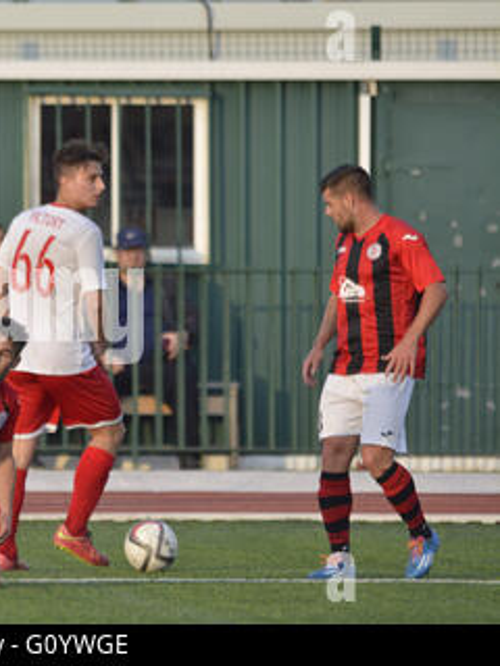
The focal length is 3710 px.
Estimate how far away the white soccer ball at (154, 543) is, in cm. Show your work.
Edge pixels: (123, 546), (178, 546)
Actual size: about 27.6 cm
Size in pixels = 178 - 123 = 55 px
Depth = focal length * actual size / size in pixels = 3710 * 27.6 / 55 = 1861.7 cm
